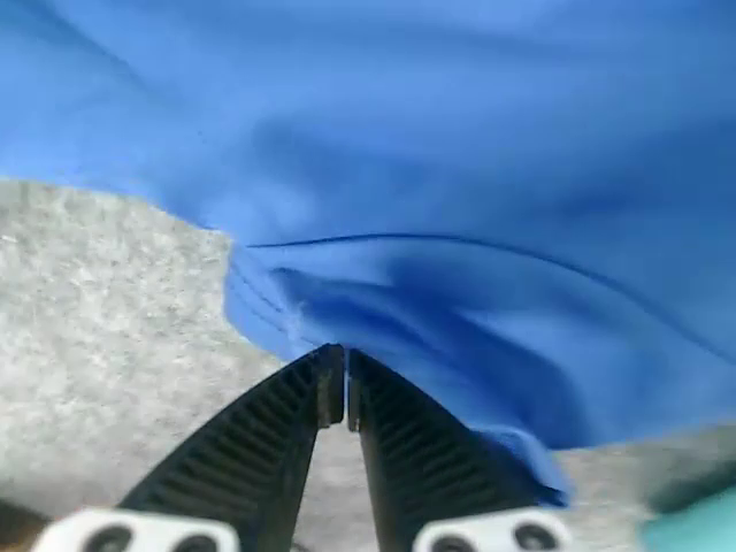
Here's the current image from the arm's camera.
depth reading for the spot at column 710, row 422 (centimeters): 16
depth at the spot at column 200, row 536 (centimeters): 7
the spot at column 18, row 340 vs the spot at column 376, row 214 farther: spot at column 18, row 340
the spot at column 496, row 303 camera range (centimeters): 13
